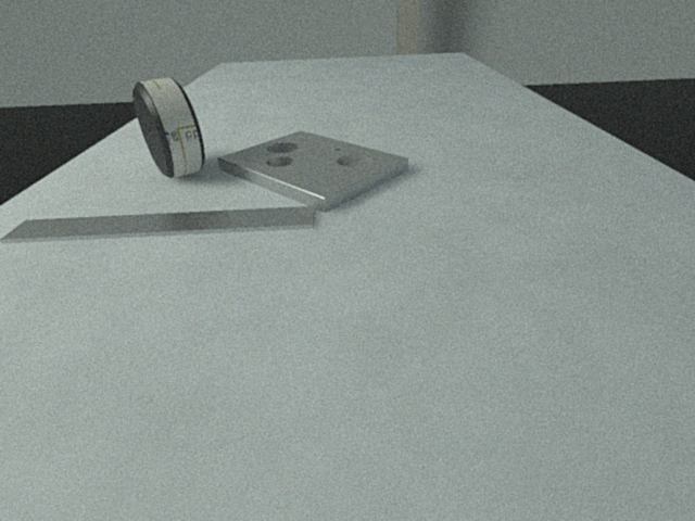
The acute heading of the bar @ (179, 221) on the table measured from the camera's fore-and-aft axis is 90°.
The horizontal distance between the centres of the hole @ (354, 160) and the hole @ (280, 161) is 7.0 centimeters.
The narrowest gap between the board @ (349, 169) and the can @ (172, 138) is 1.5 centimeters.
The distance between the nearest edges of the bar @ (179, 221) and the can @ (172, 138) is 5.9 centimeters.
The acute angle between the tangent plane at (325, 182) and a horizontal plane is 0°.
